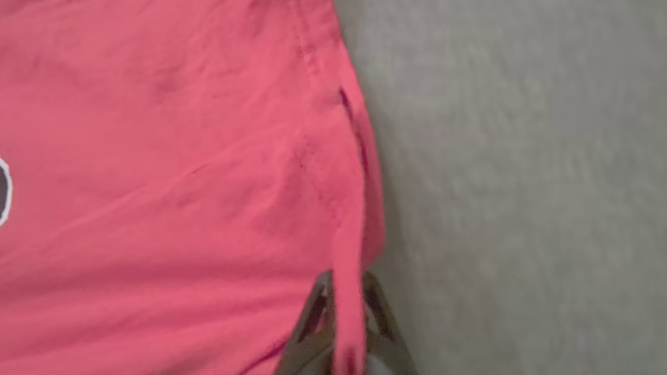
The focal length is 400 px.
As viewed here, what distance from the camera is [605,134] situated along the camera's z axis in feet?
0.402

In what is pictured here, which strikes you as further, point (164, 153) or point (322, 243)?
point (164, 153)

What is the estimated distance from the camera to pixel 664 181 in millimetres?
114

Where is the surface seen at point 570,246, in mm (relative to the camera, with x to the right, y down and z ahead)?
(68, 17, 111)

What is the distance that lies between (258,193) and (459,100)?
0.073 m

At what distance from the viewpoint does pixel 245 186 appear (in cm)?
13.5

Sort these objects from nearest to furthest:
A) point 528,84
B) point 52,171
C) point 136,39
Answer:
point 528,84, point 52,171, point 136,39

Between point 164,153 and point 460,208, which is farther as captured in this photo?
point 164,153

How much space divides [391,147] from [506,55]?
50mm

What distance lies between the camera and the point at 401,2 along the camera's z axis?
0.158m

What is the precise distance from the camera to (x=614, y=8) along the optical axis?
0.141 m

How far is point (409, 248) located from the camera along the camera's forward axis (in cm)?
12.0

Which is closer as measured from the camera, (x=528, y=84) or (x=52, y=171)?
(x=528, y=84)

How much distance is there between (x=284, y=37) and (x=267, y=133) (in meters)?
0.040

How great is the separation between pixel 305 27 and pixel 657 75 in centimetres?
11.9

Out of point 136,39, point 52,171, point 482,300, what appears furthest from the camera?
point 136,39

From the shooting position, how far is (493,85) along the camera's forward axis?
136 mm

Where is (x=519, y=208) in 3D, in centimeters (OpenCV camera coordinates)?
(5.5, 0.6, 11.8)

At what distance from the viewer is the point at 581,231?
0.368 ft

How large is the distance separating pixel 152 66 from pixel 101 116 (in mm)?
28

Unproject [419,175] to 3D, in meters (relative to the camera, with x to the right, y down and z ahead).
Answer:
(0.027, -0.004, 0.128)

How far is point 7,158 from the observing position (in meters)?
0.166

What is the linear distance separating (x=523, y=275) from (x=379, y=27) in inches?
3.97
